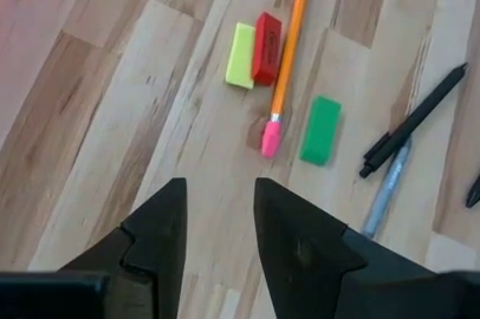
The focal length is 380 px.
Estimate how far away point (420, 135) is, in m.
0.31
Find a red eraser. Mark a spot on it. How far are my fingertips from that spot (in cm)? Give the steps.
Where the fingertips would meet: pixel (227, 198), depth ≈ 11.0 cm
Red eraser: pixel (266, 49), depth ≈ 27.4 cm
Ahead = object depth − fingertip depth = 27.4 − 11.0 = 16.4 cm
Right of the fingertips ≈ 4.3 cm
Down from the fingertips ≈ -7.8 cm
Distance = √(ahead² + right² + down²) = √(16.4² + 4.3² + (-7.8)²) = 18.7 cm
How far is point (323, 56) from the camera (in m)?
0.30
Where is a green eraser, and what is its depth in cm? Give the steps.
Location: (320, 130)
Edge pixels: (314, 163), (327, 97)
Size in the image = √((327 − 314)² + (163 − 97)²) = 67 px
Actual size ≈ 5.1 cm
Distance = focal length × actual size / size in the image = 380 × 5.1 / 67 = 28.9 cm
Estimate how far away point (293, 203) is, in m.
0.09
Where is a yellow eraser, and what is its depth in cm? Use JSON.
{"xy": [241, 56], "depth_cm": 28.0}
